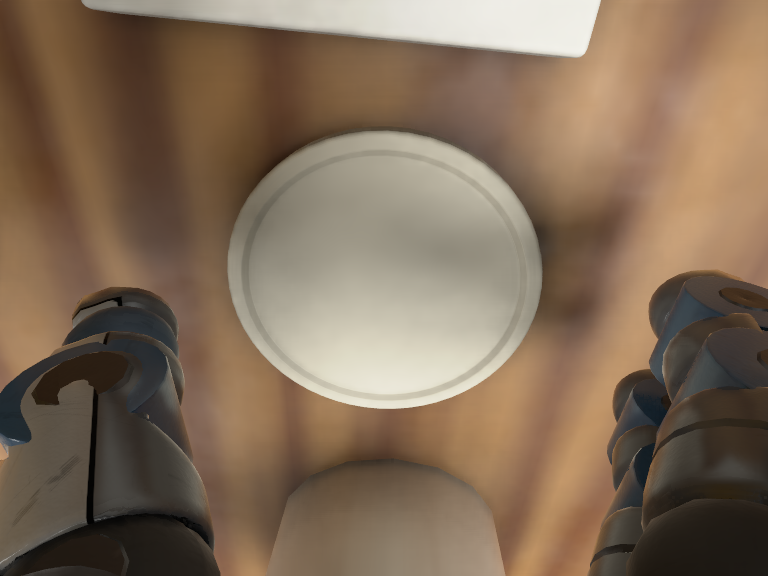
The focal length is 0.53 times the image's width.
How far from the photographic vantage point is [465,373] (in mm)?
155

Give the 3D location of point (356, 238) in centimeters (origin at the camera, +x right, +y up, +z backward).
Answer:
(-0.9, 1.6, -13.1)

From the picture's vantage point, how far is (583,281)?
14.2cm

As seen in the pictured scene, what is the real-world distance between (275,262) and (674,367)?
0.110 m

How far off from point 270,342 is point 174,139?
73 mm

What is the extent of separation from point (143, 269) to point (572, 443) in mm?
186

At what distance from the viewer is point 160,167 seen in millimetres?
130

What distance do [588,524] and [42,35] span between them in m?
0.287

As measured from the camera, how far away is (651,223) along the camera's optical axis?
0.131 meters

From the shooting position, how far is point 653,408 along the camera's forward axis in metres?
0.099

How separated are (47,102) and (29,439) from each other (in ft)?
0.353

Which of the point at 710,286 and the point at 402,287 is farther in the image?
the point at 402,287

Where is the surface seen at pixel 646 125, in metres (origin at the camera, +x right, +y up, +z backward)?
(0.074, 0.046, -0.118)

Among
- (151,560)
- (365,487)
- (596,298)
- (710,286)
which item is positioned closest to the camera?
(151,560)

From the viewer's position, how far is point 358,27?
9.7 cm

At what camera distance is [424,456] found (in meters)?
0.189

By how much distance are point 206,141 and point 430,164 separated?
0.068 metres

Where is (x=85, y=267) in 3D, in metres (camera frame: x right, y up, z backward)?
(-0.107, 0.007, -0.149)

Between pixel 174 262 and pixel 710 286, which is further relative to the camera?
pixel 174 262

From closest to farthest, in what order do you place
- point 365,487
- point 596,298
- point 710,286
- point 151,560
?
point 151,560 → point 710,286 → point 596,298 → point 365,487

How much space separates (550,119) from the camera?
0.388ft

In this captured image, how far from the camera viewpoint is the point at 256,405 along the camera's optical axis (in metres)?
0.178

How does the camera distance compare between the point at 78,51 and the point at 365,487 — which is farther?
the point at 365,487
